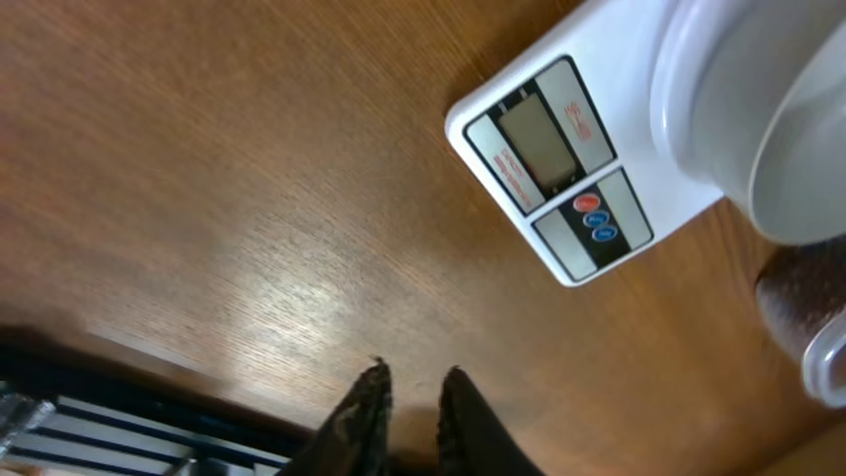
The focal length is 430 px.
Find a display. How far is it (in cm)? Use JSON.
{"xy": [526, 124], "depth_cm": 19.9}
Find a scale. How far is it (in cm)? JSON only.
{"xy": [562, 136], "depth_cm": 20.7}
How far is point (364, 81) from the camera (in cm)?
18.7
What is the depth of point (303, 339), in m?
0.263
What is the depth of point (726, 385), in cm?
47.0
